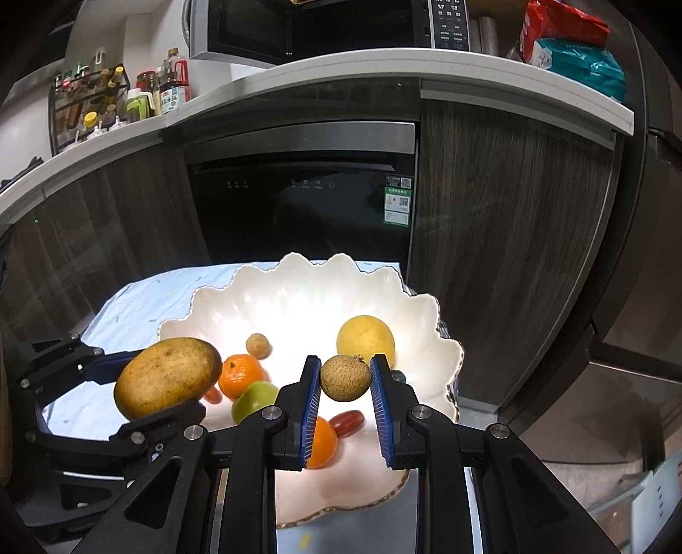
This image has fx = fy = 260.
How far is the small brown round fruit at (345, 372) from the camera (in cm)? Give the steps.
Real span ~ 2.1 cm
Opposite edges: (345, 355), (345, 402)
Span in pixels = 402 - 355 = 47 px
Distance from the camera = focal length * real span / span in pixels = 260 * 2.1 / 47 = 11.6 cm
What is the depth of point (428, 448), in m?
0.063
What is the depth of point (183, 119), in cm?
43.6
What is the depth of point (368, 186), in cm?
40.9
